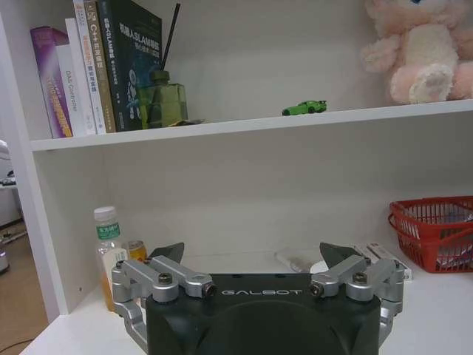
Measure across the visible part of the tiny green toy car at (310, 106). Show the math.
Actual size ≈ 7.5 cm
Edge pixels: (284, 109), (326, 105)
Size in pixels = sqrt((326 - 284)^2 + (109 - 105)^2) = 42 px
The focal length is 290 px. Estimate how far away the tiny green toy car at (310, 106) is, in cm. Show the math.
Depth = focal length * actual size / size in pixels = 290 * 7.5 / 42 = 51.8 cm
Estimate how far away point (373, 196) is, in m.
0.739
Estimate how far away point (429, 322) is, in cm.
46.6
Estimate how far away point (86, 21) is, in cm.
51.9
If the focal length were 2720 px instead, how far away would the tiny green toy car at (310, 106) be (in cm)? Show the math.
Depth = focal length * actual size / size in pixels = 2720 * 7.5 / 42 = 485.7 cm
